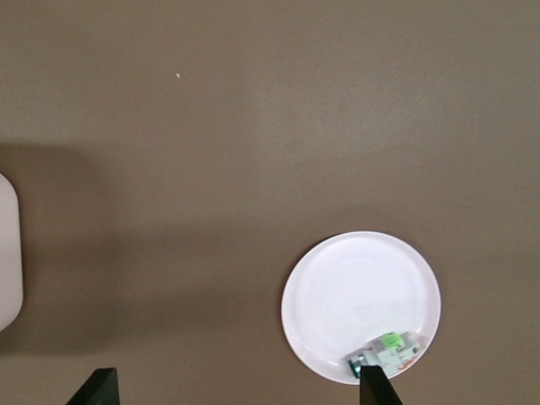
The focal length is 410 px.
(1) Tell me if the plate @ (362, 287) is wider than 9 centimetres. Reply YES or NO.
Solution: YES
